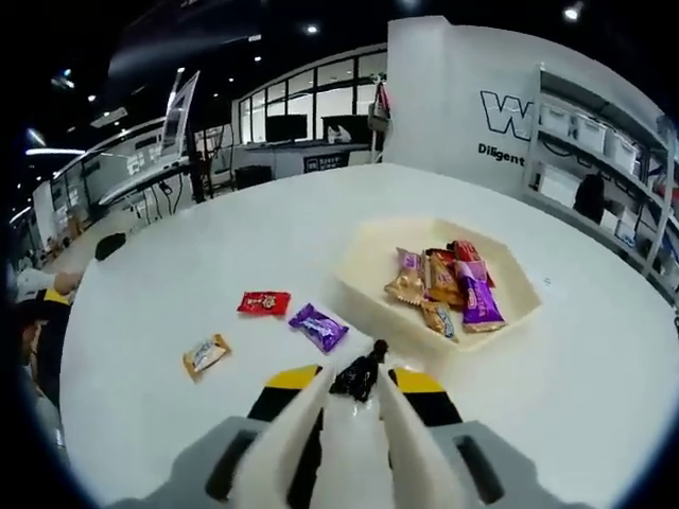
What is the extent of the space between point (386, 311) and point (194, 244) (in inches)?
12.17

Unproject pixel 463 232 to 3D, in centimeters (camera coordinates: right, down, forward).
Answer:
(14.5, -4.5, 26.7)

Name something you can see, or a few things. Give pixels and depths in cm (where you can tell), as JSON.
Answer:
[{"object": "small dark wrapped candy", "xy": [358, 376], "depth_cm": 12.9}, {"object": "cream tray", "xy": [363, 288]}]

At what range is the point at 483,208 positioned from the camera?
481mm

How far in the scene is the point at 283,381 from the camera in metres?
0.086

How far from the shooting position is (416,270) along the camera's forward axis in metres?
0.200

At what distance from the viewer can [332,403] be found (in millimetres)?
122

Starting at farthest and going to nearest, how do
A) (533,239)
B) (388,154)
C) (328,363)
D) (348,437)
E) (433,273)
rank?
(388,154) → (533,239) → (433,273) → (328,363) → (348,437)

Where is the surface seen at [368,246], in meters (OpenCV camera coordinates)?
(0.018, -0.023, 0.252)

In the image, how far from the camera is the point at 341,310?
7.54 inches

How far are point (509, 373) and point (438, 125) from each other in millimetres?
2398

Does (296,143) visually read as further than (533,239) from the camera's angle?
Yes

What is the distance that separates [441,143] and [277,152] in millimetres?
1686

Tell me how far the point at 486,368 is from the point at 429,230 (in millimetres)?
204

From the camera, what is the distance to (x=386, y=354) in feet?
0.505

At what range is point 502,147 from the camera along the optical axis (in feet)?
5.440

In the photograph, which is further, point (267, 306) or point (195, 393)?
point (267, 306)

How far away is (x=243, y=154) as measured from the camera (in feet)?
7.563
